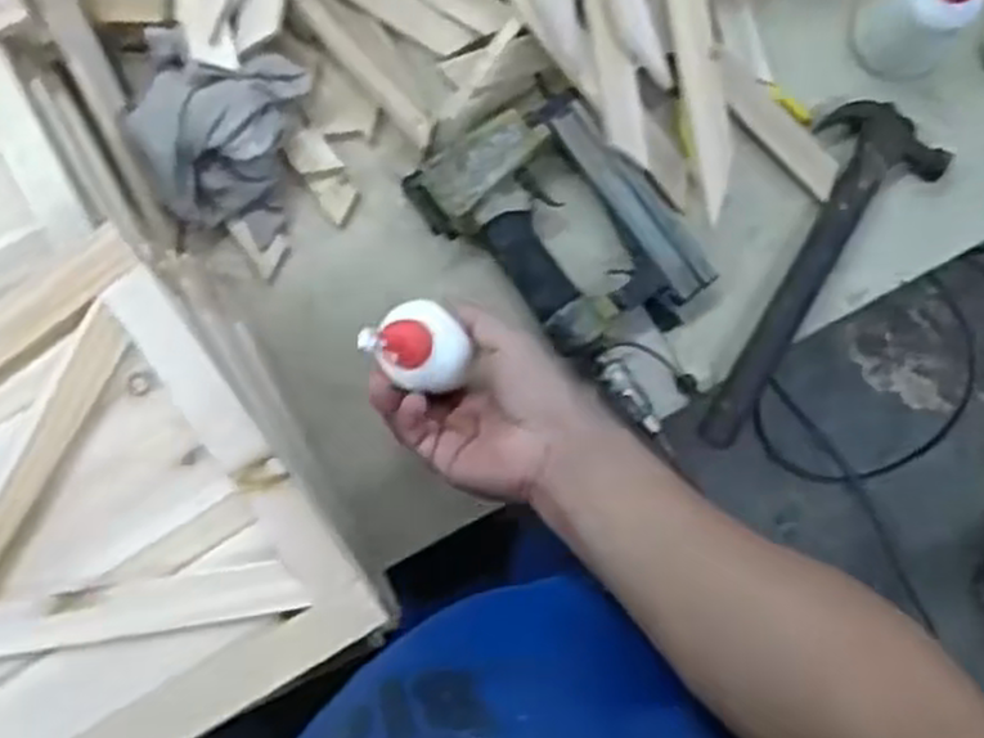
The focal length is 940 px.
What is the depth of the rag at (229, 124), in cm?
64.3
